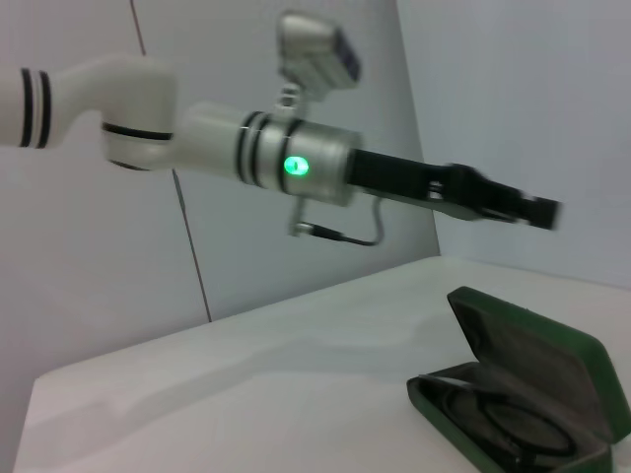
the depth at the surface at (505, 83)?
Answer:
68.4 centimeters.
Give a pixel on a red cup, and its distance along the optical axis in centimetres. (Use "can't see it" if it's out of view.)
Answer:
can't see it
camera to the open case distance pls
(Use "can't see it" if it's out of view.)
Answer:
36.6 centimeters.
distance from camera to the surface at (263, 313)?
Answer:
81.7 centimeters.
